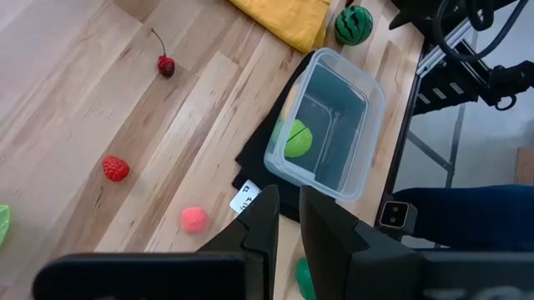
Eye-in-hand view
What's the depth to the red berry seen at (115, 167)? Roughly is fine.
approximately 28 cm
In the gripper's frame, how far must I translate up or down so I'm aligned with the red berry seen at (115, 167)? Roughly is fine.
down by 5 cm
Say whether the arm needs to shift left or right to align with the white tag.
left
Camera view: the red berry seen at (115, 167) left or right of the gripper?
left
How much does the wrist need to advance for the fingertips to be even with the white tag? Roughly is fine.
approximately 22 cm
